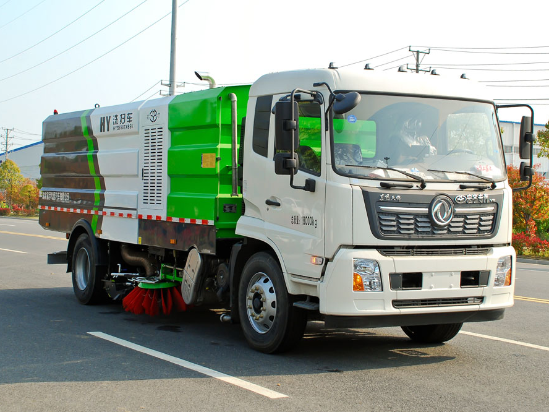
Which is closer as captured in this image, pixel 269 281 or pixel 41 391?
pixel 41 391

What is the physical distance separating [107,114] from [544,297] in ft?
25.9

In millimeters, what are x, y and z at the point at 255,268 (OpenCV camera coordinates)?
(-202, 645, 6864)

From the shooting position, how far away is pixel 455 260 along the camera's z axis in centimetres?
614

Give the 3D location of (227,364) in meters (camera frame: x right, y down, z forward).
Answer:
(-0.45, 1.50, 6.26)

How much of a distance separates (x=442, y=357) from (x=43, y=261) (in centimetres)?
1182

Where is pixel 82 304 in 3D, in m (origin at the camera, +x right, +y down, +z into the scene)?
(-2.90, 1.48, 10.04)

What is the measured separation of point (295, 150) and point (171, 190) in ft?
8.37

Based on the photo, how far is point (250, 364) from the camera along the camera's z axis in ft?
20.5

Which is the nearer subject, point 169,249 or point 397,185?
point 397,185

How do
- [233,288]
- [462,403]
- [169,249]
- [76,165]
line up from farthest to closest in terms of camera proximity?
[76,165], [169,249], [233,288], [462,403]

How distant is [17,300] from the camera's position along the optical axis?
10165mm

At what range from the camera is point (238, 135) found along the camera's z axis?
25.3ft

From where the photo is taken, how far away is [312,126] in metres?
6.25

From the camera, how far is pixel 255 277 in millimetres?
6872

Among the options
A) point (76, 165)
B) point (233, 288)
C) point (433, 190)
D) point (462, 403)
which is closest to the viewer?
point (462, 403)

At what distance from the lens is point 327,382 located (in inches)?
222

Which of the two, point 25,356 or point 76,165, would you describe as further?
point 76,165

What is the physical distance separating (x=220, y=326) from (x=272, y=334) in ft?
6.18

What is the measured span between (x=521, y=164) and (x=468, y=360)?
211 centimetres

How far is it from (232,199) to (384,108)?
2139 mm

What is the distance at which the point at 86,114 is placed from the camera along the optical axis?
1026 centimetres

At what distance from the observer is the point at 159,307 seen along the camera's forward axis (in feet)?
29.8
